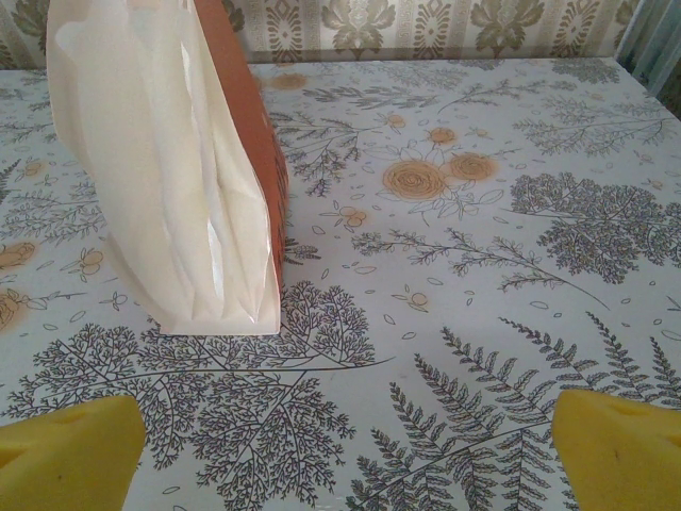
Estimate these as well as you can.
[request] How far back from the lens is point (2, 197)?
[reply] 25.7 centimeters
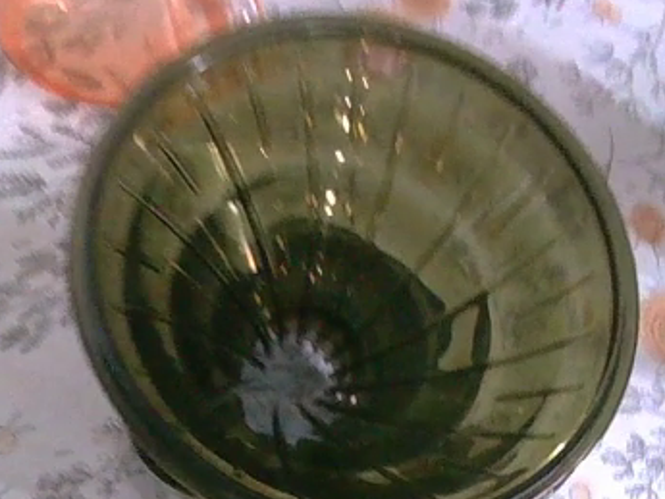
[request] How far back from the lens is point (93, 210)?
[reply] 12.9 centimeters
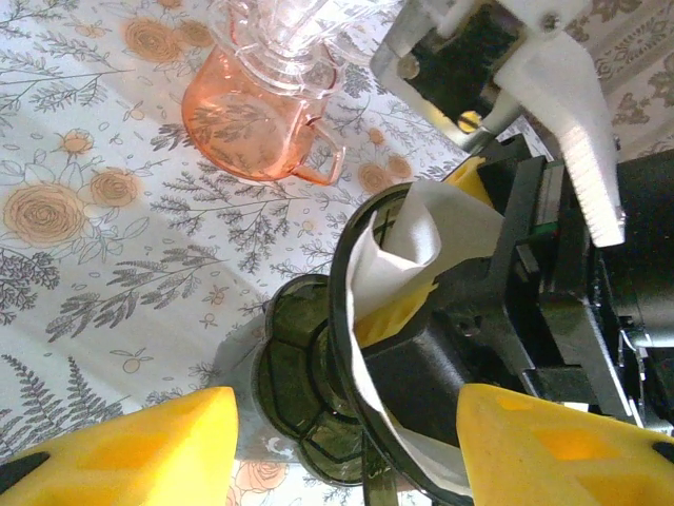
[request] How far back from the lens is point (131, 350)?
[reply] 23.4 centimeters
